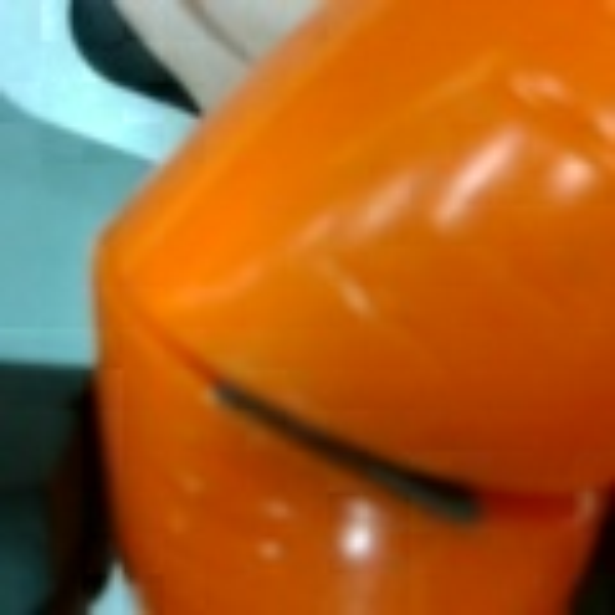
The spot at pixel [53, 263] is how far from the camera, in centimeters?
~23.8cm
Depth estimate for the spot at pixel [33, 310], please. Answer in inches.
~9.7in
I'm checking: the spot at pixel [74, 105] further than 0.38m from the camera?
nope
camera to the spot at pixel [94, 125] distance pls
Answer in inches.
~7.3in
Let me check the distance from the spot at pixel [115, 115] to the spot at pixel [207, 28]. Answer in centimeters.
~3.9cm
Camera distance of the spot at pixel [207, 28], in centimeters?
~15.8cm
